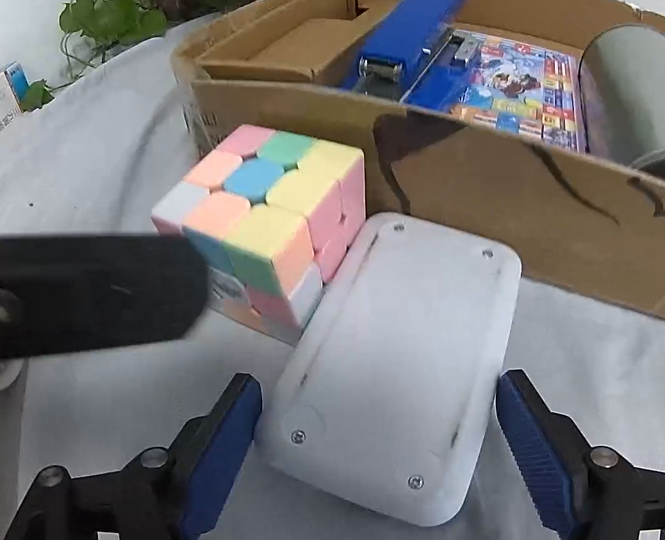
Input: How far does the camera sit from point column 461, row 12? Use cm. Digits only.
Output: 35.2
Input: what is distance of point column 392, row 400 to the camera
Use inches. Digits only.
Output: 4.4
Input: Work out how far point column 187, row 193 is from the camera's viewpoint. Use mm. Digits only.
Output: 130
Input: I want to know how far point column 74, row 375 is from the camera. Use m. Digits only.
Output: 0.157
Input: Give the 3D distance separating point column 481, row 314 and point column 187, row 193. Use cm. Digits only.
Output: 11.0
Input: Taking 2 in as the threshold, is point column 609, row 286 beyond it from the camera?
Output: Yep
